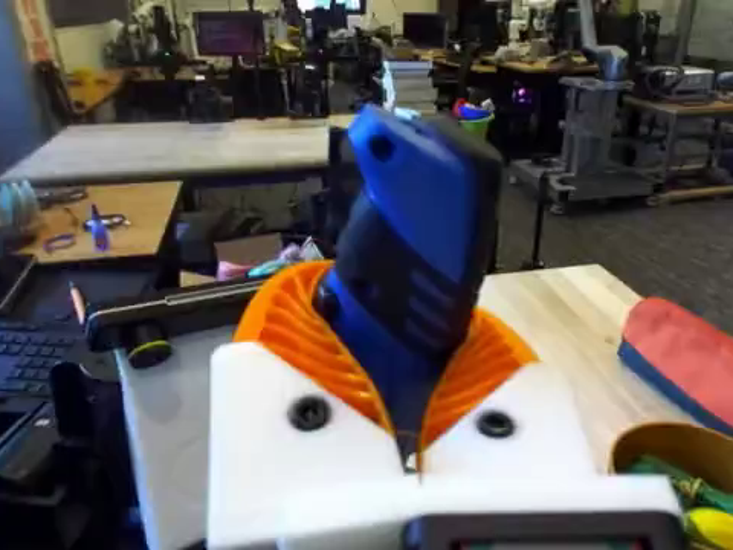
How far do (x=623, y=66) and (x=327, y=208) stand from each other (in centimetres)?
284.8

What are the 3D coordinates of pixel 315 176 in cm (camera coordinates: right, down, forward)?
(-20.3, -39.7, 225.9)

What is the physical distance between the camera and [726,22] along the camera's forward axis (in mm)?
4164

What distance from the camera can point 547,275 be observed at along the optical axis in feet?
3.291

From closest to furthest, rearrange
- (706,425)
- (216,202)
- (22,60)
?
(706,425) → (22,60) → (216,202)

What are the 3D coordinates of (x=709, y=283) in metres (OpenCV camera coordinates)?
(1.971, 0.049, 3.089)

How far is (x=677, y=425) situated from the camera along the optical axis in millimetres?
488

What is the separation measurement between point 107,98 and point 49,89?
1.308m

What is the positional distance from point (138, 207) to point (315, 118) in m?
1.629

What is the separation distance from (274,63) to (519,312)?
4709 millimetres

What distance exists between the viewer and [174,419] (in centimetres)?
28.0

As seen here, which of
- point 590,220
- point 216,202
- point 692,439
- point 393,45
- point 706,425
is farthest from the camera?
point 393,45

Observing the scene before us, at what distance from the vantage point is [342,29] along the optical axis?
5213 mm

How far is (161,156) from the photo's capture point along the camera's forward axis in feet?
7.793

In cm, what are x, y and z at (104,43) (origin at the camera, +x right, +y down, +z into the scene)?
(-271.1, -241.0, 595.4)

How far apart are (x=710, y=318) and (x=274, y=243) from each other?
7.738 ft

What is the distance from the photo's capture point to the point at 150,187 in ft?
6.333

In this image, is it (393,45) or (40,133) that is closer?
(40,133)

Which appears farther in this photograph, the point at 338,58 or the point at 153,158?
the point at 338,58

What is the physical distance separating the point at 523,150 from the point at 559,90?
55.7cm

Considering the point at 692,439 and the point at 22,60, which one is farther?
the point at 22,60

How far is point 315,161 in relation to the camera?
226.4 centimetres

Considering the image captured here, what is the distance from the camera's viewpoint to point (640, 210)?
13.834ft
